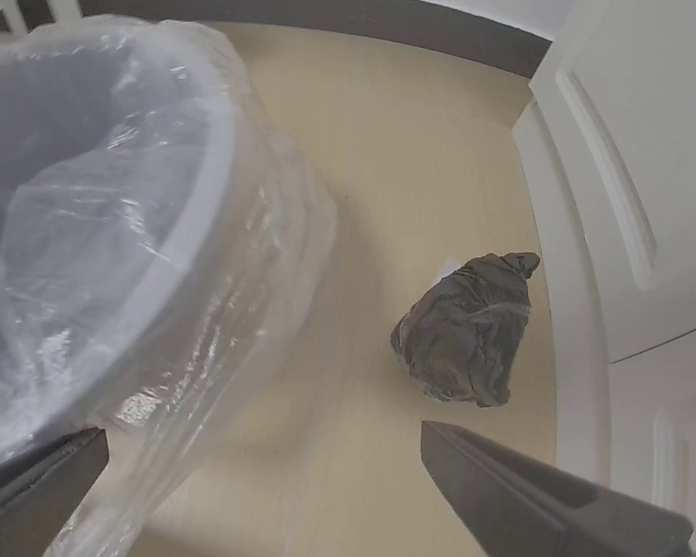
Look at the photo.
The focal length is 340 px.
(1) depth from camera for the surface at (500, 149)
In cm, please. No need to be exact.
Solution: 51 cm.
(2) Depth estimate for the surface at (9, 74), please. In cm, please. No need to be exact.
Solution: 12 cm.
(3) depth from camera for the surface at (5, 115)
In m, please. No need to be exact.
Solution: 0.13 m.
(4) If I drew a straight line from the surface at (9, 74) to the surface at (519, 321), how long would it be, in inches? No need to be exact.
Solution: 13 in.
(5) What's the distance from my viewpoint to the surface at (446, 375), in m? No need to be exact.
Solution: 0.21 m.
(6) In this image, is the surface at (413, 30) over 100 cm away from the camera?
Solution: No.
